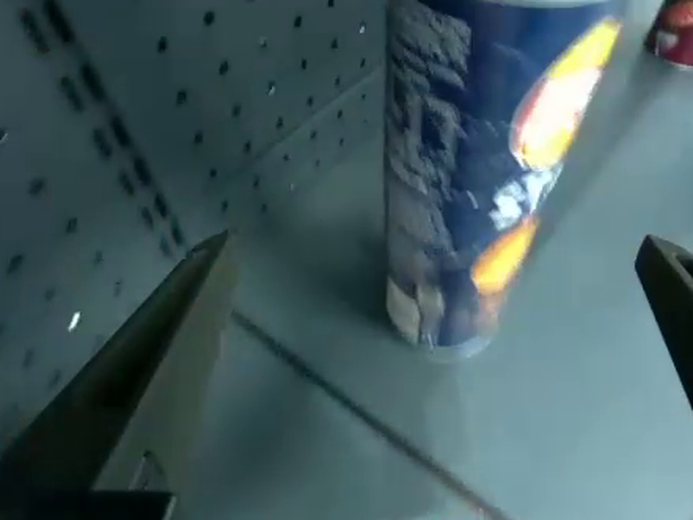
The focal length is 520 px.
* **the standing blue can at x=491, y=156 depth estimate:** 16 centimetres
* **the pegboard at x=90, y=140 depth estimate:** 23 centimetres
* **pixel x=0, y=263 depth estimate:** 23 centimetres
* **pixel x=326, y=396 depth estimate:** 27 centimetres
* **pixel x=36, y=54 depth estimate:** 20 centimetres
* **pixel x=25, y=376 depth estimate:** 26 centimetres
